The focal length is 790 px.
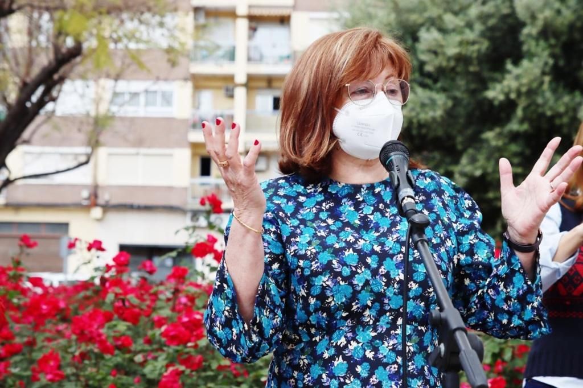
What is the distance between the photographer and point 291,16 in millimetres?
26766

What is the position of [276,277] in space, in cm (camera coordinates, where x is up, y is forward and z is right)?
(-23, 217, -4)

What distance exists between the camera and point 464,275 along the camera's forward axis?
233 cm

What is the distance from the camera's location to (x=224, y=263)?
83.5 inches

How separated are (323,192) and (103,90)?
10636 millimetres

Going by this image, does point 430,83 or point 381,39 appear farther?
point 430,83

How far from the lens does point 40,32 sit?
945cm

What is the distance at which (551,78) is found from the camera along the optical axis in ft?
38.7

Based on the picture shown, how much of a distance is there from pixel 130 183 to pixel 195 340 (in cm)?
2316

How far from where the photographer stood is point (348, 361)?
210 centimetres

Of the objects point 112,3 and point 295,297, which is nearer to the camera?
point 295,297

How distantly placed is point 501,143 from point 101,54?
6.88m

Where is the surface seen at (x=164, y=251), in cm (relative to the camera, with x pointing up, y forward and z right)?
(-200, 2759, -442)

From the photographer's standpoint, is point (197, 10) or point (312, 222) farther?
point (197, 10)

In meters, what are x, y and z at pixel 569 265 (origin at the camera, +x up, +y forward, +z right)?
(-0.25, 2.70, 0.95)

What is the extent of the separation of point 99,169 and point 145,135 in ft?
6.36

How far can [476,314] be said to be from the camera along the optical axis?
233cm

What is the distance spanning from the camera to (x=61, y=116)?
14.2 metres

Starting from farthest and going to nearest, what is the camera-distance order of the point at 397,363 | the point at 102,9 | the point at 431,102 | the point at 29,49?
1. the point at 431,102
2. the point at 29,49
3. the point at 102,9
4. the point at 397,363

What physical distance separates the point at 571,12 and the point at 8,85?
25.8 ft

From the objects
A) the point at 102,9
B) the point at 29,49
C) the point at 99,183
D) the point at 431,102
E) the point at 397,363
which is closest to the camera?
the point at 397,363

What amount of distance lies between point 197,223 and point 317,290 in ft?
10.8

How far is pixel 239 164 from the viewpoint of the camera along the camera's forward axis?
1963 mm
